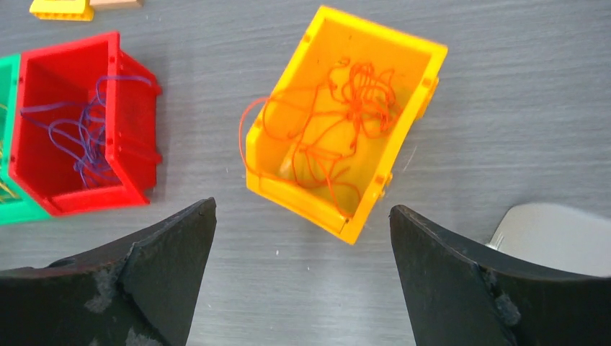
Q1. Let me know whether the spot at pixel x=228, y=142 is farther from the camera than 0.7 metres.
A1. no

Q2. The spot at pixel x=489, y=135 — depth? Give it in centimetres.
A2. about 30.6 centimetres

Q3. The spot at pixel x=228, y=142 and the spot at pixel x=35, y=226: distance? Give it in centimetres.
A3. about 27.3 centimetres

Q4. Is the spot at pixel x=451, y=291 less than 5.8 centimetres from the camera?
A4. no

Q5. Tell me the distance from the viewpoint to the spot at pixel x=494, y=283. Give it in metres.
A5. about 0.068 metres

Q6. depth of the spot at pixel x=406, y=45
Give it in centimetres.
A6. about 25.7 centimetres

